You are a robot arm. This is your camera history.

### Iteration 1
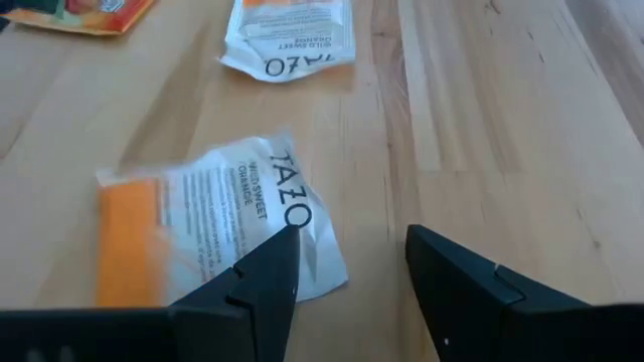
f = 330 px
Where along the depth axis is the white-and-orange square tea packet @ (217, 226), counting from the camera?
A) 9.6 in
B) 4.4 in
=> B
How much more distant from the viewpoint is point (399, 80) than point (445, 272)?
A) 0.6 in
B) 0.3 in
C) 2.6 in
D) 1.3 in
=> C
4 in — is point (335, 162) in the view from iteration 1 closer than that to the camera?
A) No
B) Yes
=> A
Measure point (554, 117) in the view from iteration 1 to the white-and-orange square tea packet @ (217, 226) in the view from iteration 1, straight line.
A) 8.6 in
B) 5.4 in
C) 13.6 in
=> B

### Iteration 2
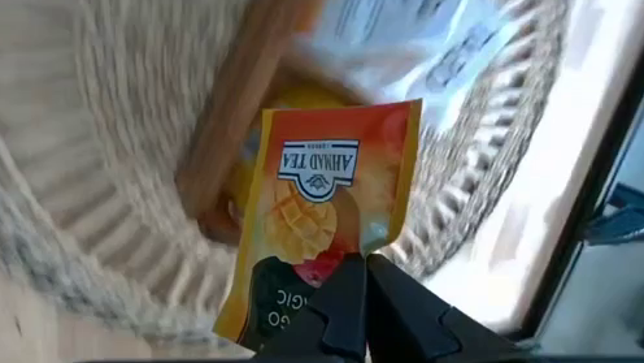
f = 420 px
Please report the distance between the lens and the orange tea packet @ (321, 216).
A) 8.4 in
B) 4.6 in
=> B
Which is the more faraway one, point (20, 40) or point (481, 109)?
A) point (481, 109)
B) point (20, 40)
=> A
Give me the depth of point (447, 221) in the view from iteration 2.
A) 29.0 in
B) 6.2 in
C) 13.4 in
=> C
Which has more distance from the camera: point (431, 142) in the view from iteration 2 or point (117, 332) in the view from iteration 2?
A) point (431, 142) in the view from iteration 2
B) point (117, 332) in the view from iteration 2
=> A
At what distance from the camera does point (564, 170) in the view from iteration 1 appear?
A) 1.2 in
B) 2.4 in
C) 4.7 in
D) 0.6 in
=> C
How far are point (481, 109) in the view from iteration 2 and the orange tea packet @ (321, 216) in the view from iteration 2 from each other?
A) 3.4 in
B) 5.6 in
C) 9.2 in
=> C
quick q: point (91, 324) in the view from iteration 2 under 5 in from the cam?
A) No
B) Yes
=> A
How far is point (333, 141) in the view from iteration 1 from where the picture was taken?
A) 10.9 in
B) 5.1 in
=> B
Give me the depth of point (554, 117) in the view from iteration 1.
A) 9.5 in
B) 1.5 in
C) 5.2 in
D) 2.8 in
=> C
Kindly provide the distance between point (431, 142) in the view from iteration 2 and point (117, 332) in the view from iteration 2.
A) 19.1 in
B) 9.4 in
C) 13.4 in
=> B
